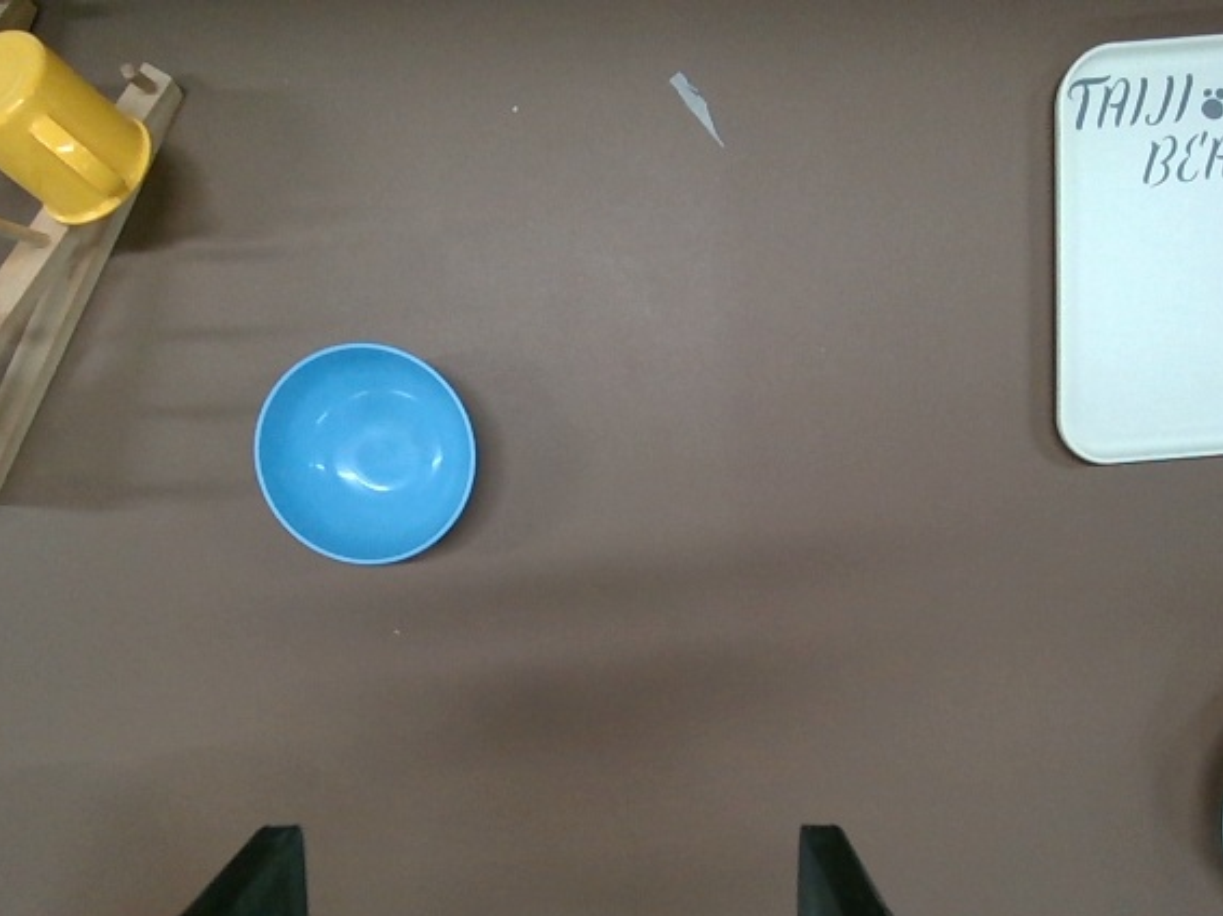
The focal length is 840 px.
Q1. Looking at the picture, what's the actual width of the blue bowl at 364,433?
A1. 133 mm.

